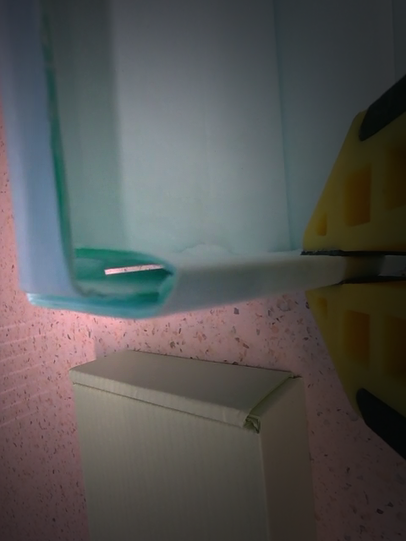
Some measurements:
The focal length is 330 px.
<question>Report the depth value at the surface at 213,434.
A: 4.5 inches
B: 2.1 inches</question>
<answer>A</answer>
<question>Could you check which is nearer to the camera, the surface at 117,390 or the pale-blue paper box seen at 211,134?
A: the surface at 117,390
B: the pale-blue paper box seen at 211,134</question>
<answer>B</answer>
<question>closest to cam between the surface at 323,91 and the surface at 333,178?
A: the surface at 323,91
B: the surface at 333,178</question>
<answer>B</answer>
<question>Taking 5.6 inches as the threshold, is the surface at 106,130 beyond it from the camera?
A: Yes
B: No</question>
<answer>B</answer>
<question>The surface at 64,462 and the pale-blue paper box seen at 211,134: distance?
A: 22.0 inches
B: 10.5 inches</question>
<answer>B</answer>
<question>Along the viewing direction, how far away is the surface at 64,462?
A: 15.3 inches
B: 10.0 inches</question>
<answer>B</answer>
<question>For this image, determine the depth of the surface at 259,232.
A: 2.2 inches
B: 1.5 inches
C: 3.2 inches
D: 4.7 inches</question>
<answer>D</answer>
